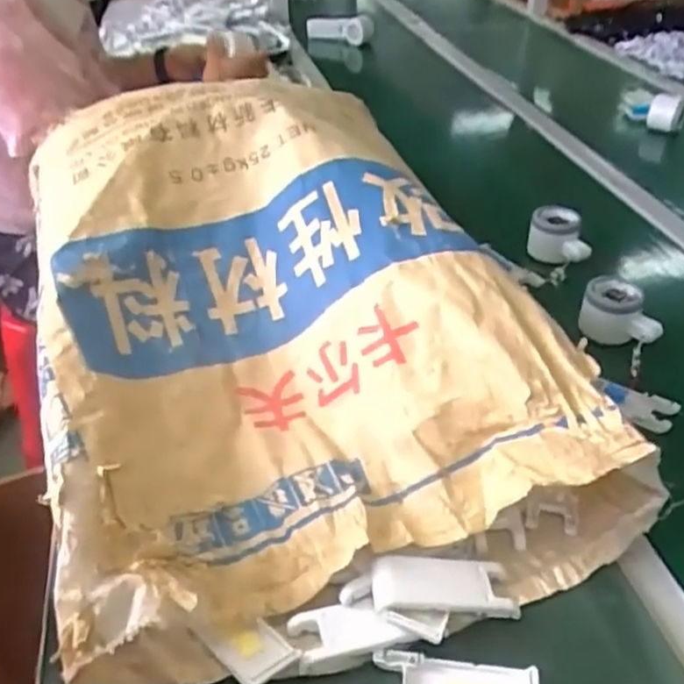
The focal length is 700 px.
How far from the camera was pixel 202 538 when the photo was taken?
50.8cm

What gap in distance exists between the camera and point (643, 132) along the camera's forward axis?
4.533ft

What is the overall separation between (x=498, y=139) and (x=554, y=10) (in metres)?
0.472

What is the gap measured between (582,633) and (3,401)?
1.925 metres

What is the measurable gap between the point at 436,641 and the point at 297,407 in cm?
23.2

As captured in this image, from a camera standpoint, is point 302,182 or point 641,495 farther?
point 302,182

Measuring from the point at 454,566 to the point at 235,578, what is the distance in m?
0.156

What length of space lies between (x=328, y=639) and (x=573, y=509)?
213mm

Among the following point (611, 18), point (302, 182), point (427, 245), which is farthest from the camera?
point (611, 18)

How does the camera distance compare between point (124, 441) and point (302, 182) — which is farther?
point (302, 182)

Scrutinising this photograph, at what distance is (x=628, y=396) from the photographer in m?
0.677

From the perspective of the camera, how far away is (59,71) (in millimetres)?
1038

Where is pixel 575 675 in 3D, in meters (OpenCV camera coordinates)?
(0.154, 0.221, 0.459)

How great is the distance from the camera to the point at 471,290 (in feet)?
1.823

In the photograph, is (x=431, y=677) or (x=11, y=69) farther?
(x=11, y=69)

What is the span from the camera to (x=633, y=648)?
0.465m

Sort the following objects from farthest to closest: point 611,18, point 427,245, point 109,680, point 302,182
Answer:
point 611,18 > point 302,182 > point 427,245 > point 109,680

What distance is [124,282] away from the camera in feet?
2.104

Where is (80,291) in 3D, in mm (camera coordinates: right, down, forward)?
(-227, -44, 614)

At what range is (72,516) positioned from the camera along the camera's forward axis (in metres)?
0.453

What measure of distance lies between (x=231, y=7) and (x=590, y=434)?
2.324 m

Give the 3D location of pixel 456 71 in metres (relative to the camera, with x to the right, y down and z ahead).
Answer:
(0.323, -0.763, 1.987)

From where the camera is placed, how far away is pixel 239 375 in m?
0.627
